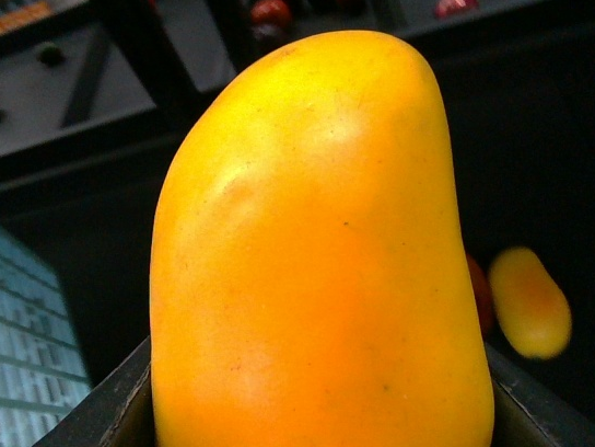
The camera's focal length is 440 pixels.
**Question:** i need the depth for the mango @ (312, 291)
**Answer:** About 63 millimeters

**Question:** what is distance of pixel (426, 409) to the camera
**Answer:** About 63 millimeters

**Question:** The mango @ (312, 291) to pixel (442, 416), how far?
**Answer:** About 27 millimeters

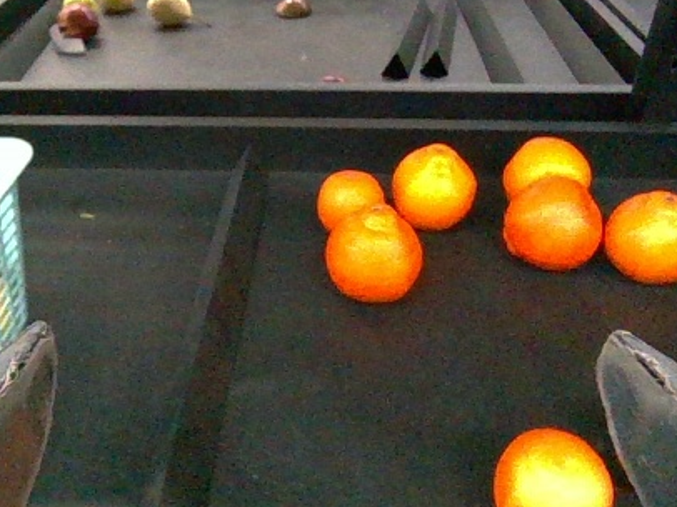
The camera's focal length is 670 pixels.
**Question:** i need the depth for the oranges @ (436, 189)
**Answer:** About 740 millimeters

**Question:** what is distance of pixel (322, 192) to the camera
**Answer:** About 767 millimeters

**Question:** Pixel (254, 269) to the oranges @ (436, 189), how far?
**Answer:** About 218 millimeters

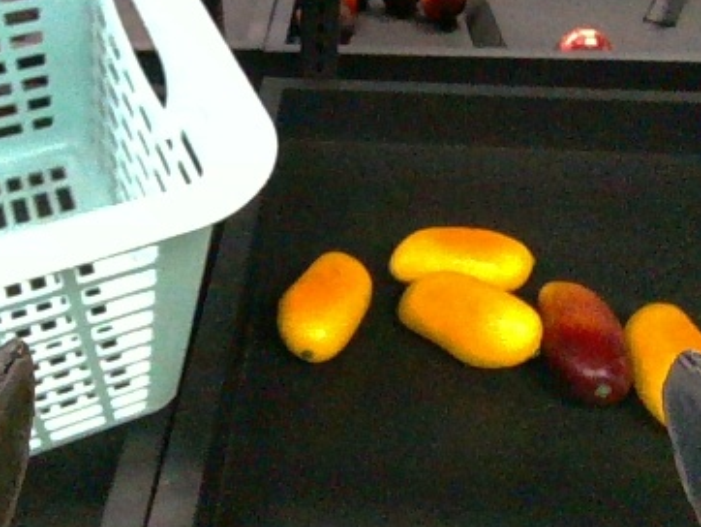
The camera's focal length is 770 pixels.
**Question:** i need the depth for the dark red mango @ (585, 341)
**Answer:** About 615 millimeters

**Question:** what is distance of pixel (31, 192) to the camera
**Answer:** About 460 millimeters

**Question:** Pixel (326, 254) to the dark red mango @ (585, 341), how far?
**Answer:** About 249 millimeters

